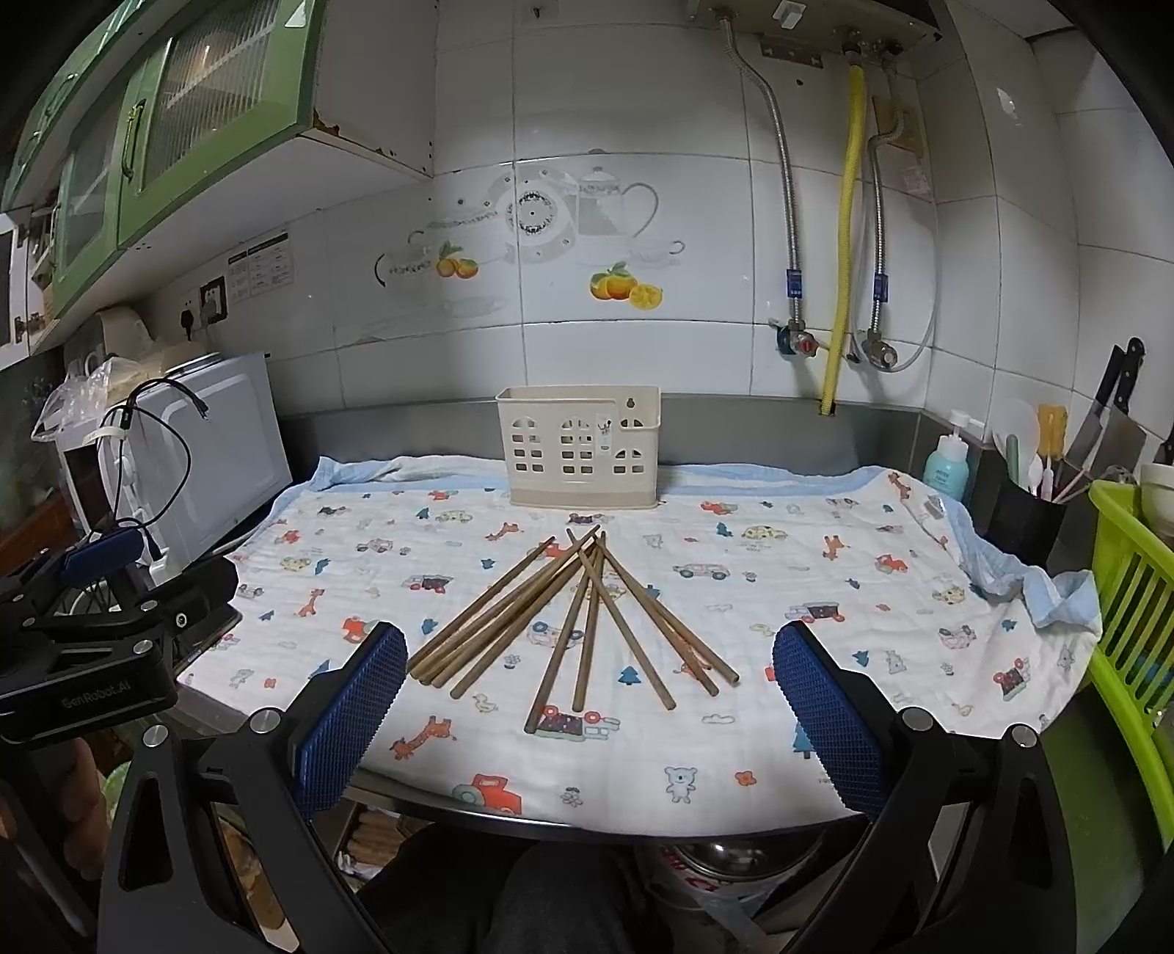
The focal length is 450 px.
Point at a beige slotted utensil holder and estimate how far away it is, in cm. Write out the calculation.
Position in the image: (580, 446)
Edges: (503, 447), (658, 447)
Apparent span = 658 − 503 = 155 px
Physical span ≈ 19.0 cm
Depth = focal length × physical span / apparent span = 450 × 19.0 / 155 = 55.2 cm
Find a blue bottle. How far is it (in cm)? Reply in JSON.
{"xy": [947, 459], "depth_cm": 45.8}
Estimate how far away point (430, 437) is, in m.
0.67
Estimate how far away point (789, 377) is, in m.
0.61
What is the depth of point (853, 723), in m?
0.07
